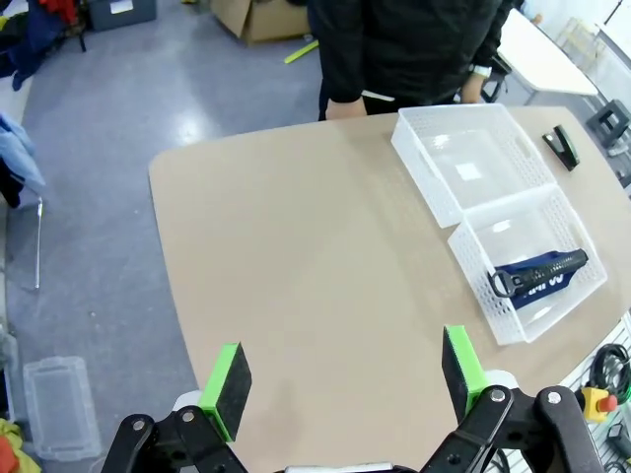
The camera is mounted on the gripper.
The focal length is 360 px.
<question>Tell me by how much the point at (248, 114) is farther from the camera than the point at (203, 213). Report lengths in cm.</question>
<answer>130.9</answer>
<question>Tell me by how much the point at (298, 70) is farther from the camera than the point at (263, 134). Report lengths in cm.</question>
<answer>145.9</answer>
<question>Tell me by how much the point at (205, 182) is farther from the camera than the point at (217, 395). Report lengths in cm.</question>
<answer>40.7</answer>
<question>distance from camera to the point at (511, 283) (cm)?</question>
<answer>45.8</answer>
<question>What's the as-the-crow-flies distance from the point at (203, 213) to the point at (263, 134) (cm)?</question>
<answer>18.0</answer>
